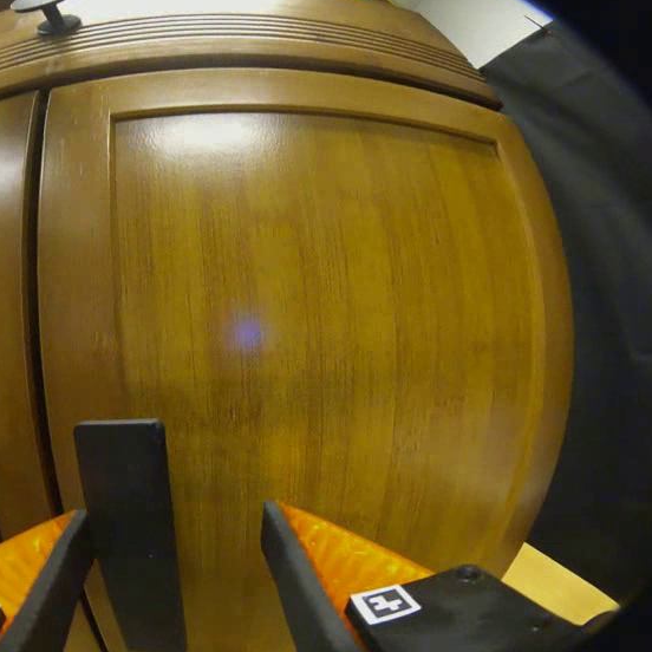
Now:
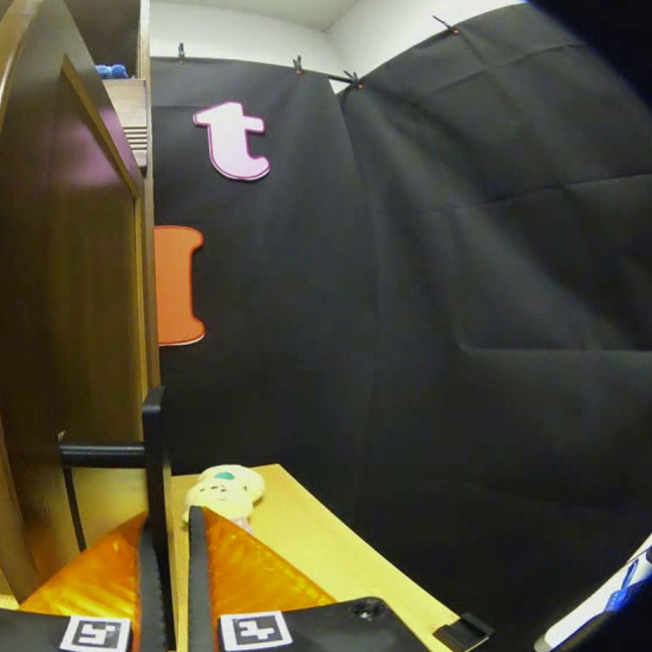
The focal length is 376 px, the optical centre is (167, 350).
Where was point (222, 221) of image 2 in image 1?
hidden
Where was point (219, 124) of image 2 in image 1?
hidden
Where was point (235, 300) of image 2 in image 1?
hidden
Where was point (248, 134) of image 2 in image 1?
hidden
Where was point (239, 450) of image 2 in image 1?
hidden
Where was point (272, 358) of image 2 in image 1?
hidden
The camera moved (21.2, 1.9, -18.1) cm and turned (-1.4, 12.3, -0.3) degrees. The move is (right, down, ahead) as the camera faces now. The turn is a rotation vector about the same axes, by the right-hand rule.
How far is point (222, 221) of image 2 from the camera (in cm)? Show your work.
Match in image 1: hidden, so can't triangulate
Depth ≈ 90.8 cm
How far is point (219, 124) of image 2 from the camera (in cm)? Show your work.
Match in image 1: hidden, so can't triangulate
Depth ≈ 85.1 cm
